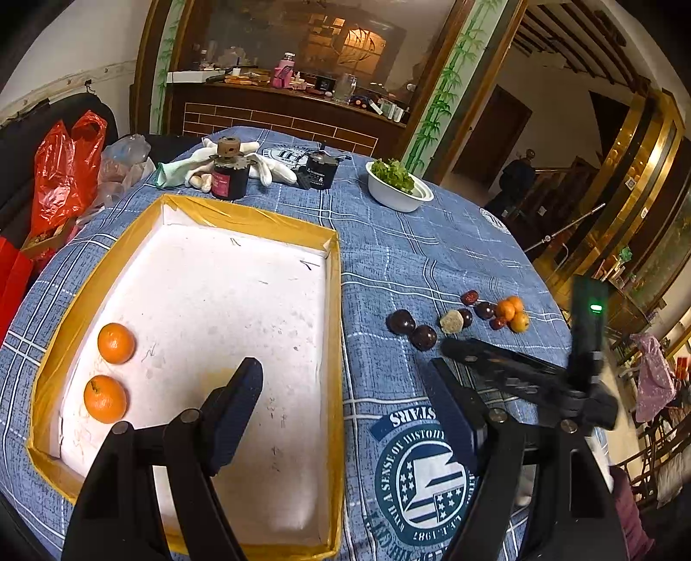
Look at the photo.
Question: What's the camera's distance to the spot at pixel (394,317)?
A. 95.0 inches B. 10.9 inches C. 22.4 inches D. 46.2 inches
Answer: B

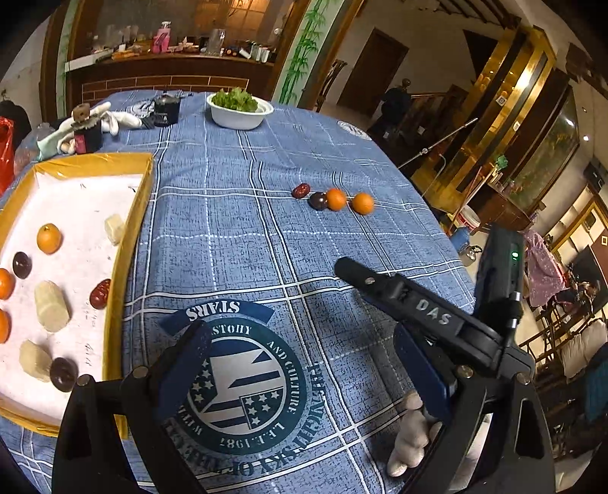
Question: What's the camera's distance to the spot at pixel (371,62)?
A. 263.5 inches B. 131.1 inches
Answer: B

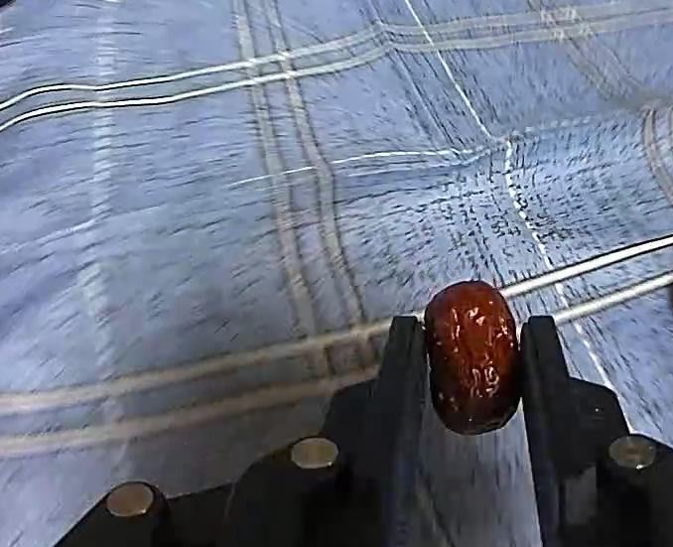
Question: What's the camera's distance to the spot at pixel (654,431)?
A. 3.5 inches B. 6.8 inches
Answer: B

